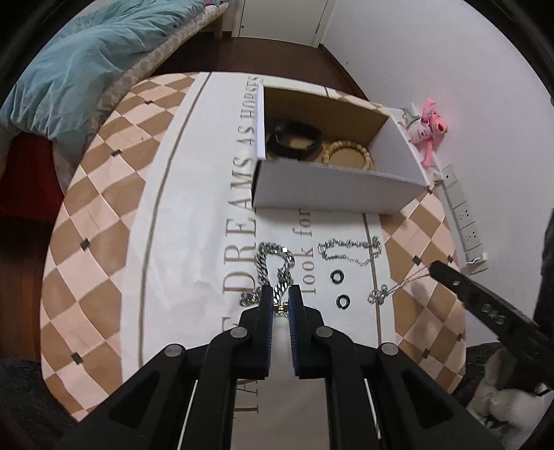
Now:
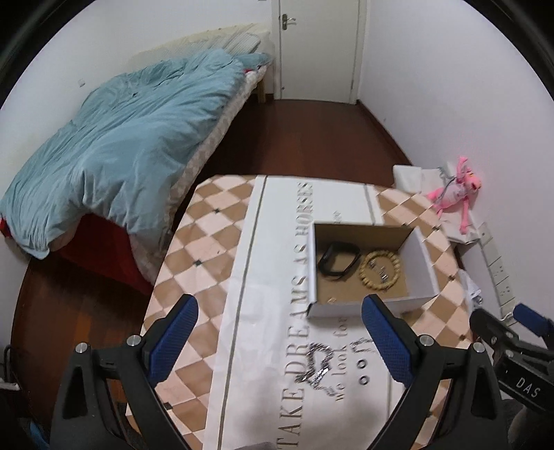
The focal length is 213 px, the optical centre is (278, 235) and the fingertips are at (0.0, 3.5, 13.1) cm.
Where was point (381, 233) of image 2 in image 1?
[348, 116]
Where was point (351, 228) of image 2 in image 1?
[311, 100]
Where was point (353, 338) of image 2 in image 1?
[321, 239]
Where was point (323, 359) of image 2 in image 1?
[280, 267]
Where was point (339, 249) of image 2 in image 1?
[295, 132]
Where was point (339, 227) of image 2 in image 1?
[296, 96]
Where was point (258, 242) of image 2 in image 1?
[192, 124]
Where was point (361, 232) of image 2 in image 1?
[324, 108]
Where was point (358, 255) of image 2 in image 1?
[320, 139]
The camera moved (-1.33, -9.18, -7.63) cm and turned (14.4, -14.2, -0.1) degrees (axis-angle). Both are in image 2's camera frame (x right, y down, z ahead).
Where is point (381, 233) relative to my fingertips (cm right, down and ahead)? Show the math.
In image 1: (348, 116)
Lens distortion: too large to triangulate
Estimated depth ≈ 30.8 cm
Right of the camera ≈ 16.1 cm
Down from the camera ≈ -0.3 cm
From the fingertips = (right, down, depth) − fingertips = (16.1, -0.3, 30.8) − (0.0, 3.5, 13.1) = (16.1, -3.8, 17.7) cm
Would the fingertips close on that exact spot? no
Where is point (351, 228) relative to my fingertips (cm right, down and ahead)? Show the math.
In image 1: (311, 100)
Lens distortion: too large to triangulate
Estimated depth ≈ 30.3 cm
Right of the camera ≈ 10.7 cm
Down from the camera ≈ -1.0 cm
From the fingertips = (right, down, depth) − fingertips = (10.7, -1.0, 30.3) − (0.0, 3.5, 13.1) = (10.7, -4.5, 17.2) cm
Would the fingertips close on that exact spot? no
